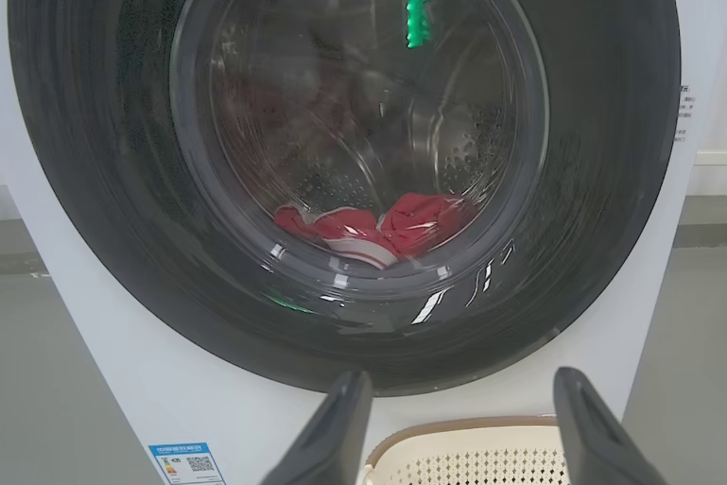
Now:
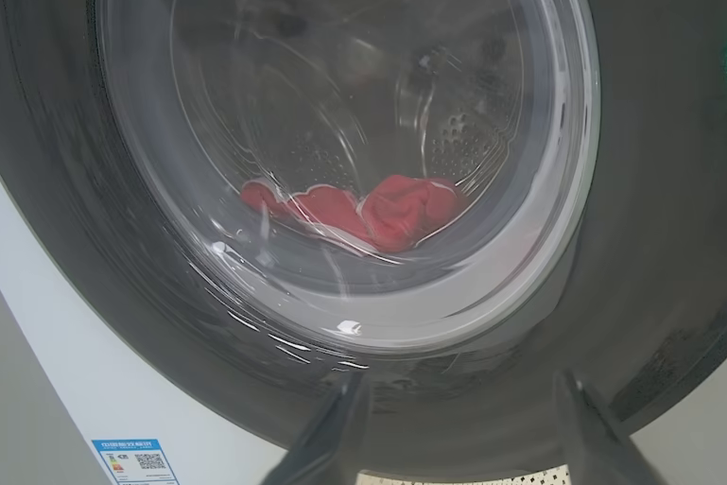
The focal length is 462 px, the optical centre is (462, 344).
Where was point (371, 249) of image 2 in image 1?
[390, 258]
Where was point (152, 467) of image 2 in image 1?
[202, 469]
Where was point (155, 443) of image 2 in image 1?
[204, 447]
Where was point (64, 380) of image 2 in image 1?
[125, 390]
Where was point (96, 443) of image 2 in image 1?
[153, 449]
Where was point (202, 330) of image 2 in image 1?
[245, 339]
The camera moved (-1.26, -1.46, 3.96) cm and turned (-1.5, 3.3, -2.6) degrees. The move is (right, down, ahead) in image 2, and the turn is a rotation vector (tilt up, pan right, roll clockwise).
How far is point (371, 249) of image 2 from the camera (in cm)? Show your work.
Match in image 1: (390, 258)
Lens distortion: small
With the camera's turn undone = (390, 258) rotated by (1.5, -3.3, 2.6) degrees = (366, 241)
Parallax in y = 241 - 249 = -8 px, too small to triangulate
Depth by eye: about 46.9 cm
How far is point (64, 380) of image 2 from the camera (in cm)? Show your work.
Match in image 1: (125, 390)
Lens distortion: too large to triangulate
Depth by eye: about 43.3 cm
